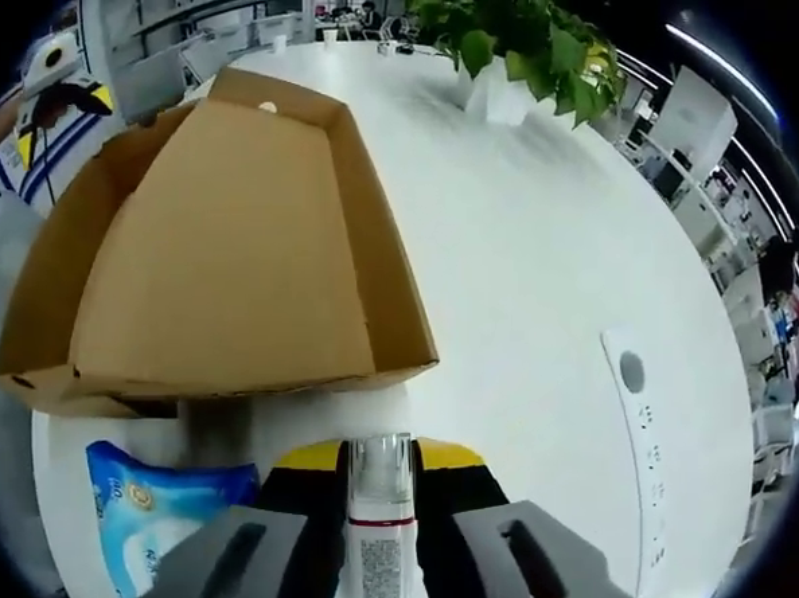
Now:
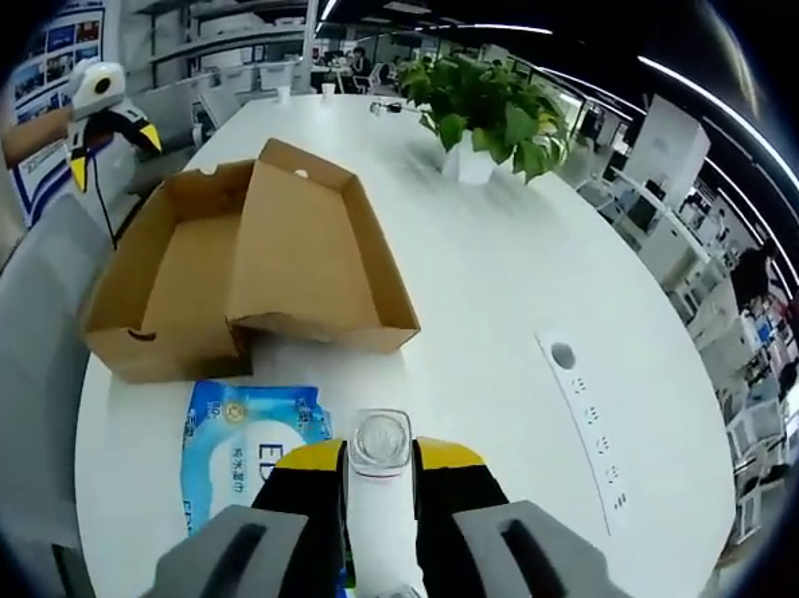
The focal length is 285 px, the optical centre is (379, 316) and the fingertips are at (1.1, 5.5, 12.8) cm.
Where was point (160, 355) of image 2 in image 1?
[48, 400]
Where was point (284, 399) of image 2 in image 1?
[199, 487]
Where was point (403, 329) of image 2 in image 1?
[411, 367]
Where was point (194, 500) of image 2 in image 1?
[123, 591]
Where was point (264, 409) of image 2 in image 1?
[172, 498]
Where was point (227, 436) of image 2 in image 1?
[137, 528]
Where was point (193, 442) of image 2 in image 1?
[105, 525]
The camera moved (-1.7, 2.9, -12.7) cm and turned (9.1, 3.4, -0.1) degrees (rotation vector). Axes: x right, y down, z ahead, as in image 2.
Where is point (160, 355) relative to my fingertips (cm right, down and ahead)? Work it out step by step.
Match in image 1: (48, 400)
Lens distortion: too large to triangulate
Estimated depth ~ 18.4 cm
Right of the camera ~ -18.2 cm
Down from the camera ~ 3.3 cm
From the fingertips = (right, down, depth) - fingertips = (-18.2, 3.3, 18.4) - (1.1, 5.5, 12.8) = (-19.3, -2.2, 5.6) cm
Would the fingertips close on that exact spot? no
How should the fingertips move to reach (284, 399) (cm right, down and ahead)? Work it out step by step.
Match in image 1: (199, 487)
Lens distortion: too large to triangulate
Estimated depth ~ 20.0 cm
Right of the camera ~ -7.2 cm
Down from the camera ~ 6.3 cm
From the fingertips = (right, down, depth) - fingertips = (-7.2, 6.3, 20.0) - (1.1, 5.5, 12.8) = (-8.3, 0.8, 7.2) cm
Would the fingertips close on that exact spot? no
